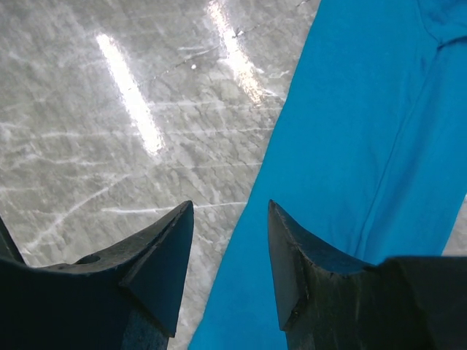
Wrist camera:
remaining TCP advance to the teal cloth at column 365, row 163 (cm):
11
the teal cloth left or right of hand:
right
